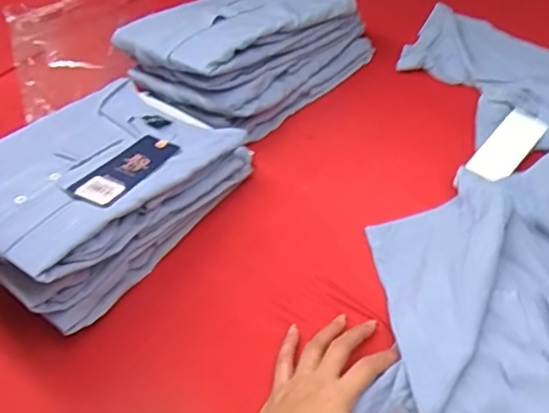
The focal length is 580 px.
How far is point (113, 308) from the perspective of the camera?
0.611 meters

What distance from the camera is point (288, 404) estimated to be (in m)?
0.484

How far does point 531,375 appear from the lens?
0.467 metres

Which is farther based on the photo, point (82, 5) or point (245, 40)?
point (82, 5)

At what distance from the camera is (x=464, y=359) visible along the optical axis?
47.8 centimetres

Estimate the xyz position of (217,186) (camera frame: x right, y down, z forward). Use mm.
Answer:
(-60, -23, 649)

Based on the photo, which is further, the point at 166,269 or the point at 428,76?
the point at 428,76

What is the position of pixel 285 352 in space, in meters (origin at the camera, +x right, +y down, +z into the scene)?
(0.012, 0.128, 0.530)

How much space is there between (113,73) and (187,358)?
45.6 centimetres

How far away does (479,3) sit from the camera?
0.892 metres

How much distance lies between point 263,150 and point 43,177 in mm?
244

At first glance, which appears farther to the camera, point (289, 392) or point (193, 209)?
point (193, 209)

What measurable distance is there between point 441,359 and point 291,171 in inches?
11.51

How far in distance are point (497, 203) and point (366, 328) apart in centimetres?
17.2

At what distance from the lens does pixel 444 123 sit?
727 mm

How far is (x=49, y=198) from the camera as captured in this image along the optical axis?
1.894ft

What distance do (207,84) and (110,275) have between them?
0.235 metres

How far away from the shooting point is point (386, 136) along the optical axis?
721 mm

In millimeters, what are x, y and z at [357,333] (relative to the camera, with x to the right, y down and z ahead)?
(76, 113, 526)

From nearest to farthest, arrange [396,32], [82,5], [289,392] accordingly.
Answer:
[289,392] → [396,32] → [82,5]

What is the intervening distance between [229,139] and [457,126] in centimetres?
29.6

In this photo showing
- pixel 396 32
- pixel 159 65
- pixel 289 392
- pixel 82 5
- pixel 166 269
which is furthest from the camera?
pixel 82 5

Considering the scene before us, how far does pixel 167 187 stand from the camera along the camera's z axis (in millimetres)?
596
